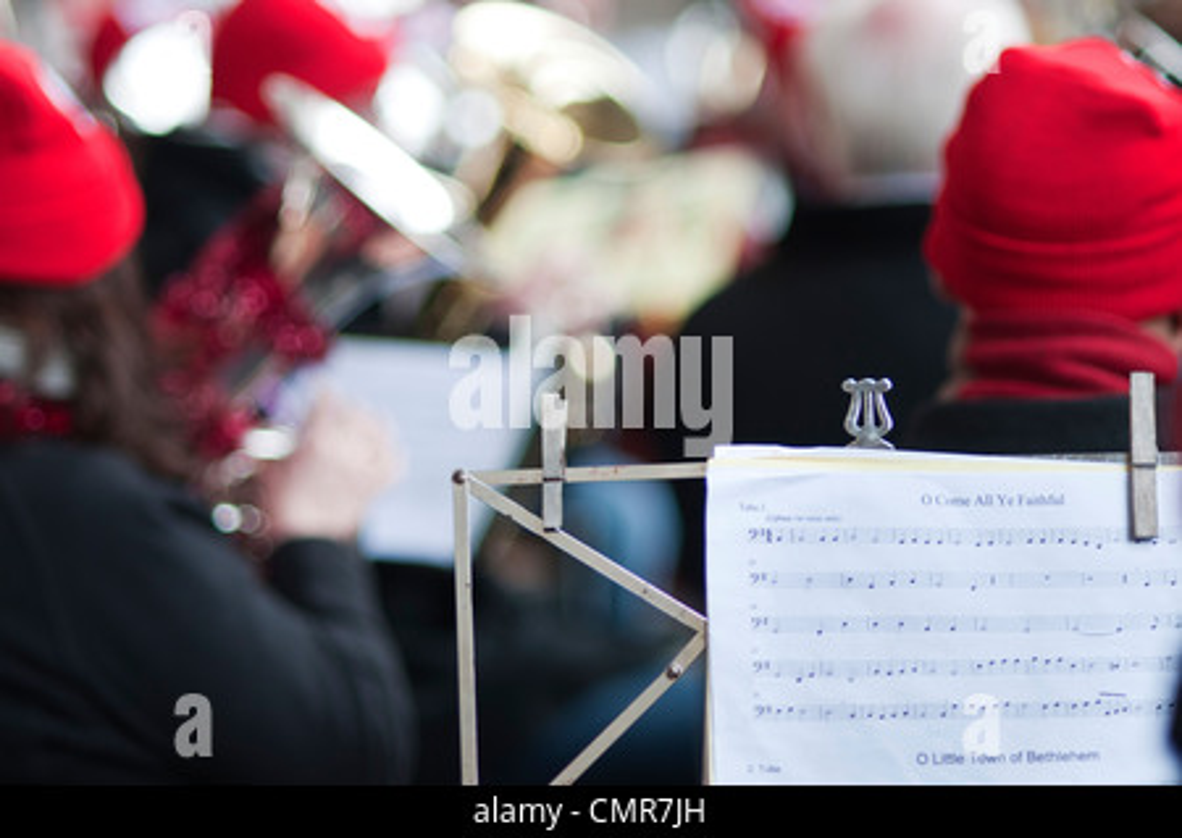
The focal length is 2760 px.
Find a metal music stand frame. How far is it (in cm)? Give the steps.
Position in the image: (694, 647)
Edge pixels: (458, 600), (1151, 426)
Span in pixels = √((1151 - 458)² + (600 - 426)²) = 715 px
Physical span ≈ 35.5 cm
Distance = focal length × physical span / span in pixels = 2760 × 35.5 / 715 = 137.0 cm
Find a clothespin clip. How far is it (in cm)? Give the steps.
Position in the image: (1143, 458)
Edge pixels: (1141, 374), (1146, 539)
Span in pixels = √((1146 - 1141)² + (539 - 374)²) = 165 px
Physical span ≈ 8.1 cm
Distance = focal length × physical span / span in pixels = 2760 × 8.1 / 165 = 135.5 cm
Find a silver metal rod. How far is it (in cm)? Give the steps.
Position in the image: (589, 555)
Edge pixels: (468, 482), (705, 626)
Span in pixels = √((705 - 468)² + (626 - 482)²) = 277 px
Physical span ≈ 13.8 cm
Distance = focal length × physical span / span in pixels = 2760 × 13.8 / 277 = 137.5 cm
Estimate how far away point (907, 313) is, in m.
1.93
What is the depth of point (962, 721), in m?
1.35
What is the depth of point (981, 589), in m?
1.35
